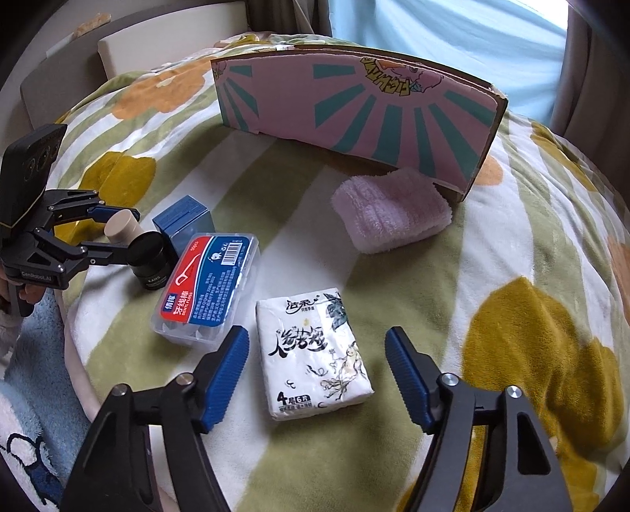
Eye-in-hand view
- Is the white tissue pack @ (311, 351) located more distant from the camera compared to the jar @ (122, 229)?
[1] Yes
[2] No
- [2] No
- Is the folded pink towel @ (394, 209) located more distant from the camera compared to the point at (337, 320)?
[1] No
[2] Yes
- [2] Yes
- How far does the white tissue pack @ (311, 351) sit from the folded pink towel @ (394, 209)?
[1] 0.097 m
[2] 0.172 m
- [1] 0.097 m
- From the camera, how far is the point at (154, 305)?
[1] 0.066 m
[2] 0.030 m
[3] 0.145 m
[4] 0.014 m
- [3] 0.145 m
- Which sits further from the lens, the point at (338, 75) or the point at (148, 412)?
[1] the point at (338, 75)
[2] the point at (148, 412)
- [1] the point at (338, 75)
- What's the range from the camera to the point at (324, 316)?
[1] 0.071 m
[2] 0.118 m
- [2] 0.118 m
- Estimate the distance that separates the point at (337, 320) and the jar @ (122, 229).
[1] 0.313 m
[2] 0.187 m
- [2] 0.187 m
